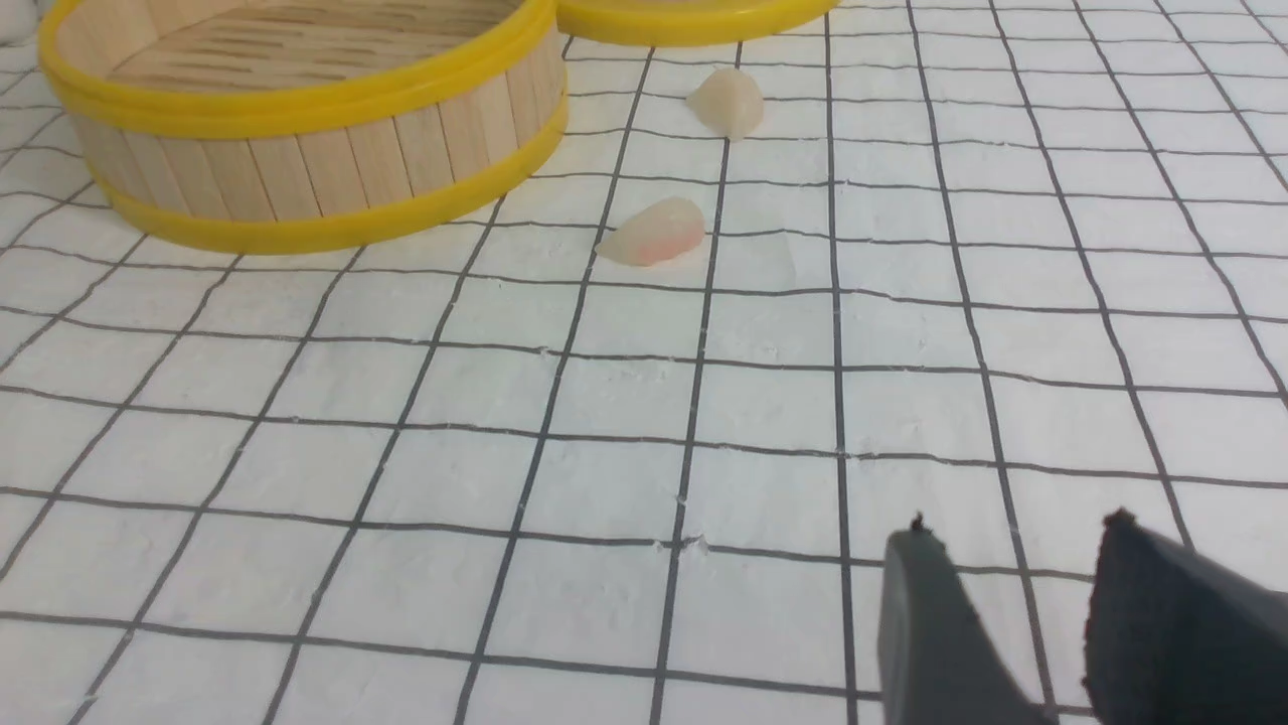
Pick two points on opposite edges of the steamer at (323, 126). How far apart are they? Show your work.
Physical size ≈ 20.6 cm
Edge pixels: (72, 126), (566, 126)
Size in the image = 566 - 72 = 494 px
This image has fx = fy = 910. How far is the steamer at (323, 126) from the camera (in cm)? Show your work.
Distance = focal length · physical size / size in the image = 910 · 20.6 / 494 = 37.9 cm
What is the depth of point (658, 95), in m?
0.465
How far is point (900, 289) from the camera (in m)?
0.341
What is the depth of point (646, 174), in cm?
40.9
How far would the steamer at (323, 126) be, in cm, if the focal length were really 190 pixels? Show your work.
Distance = focal length · physical size / size in the image = 190 · 20.6 / 494 = 7.9 cm
